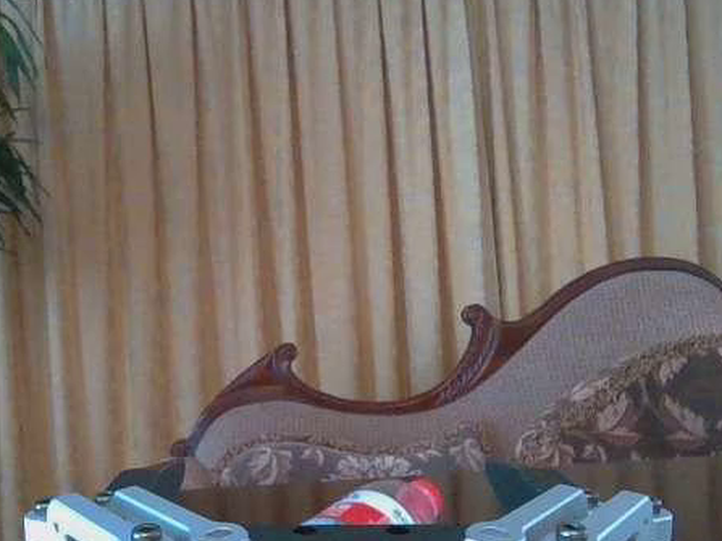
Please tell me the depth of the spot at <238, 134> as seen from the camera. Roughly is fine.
2.3m

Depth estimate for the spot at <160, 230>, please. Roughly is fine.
2.3m

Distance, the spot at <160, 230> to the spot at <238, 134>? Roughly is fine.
0.5m

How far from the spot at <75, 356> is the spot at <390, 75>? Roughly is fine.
1.5m

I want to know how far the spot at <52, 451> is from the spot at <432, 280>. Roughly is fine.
1.5m

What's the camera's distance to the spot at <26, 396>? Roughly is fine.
2.2m

